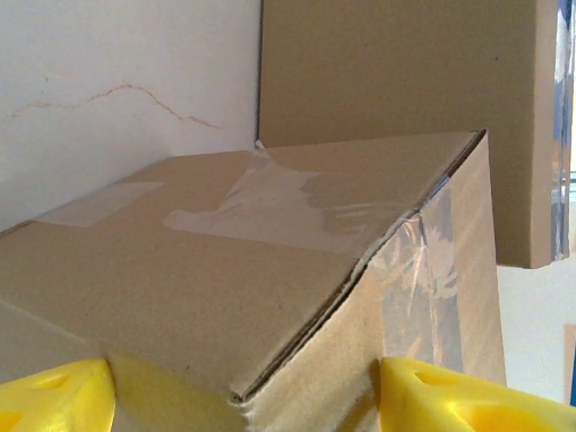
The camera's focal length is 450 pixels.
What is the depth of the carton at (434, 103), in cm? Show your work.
Real size: about 16.2 cm
Opposite edges: (262, 102), (553, 105)
Size in pixels = sqrt((553 - 262)^2 + (105 - 102)^2) = 291 px
Distance = focal length * real size / size in pixels = 450 * 16.2 / 291 = 25.1 cm
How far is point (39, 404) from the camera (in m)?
0.071
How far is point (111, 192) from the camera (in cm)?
21.1
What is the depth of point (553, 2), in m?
0.207
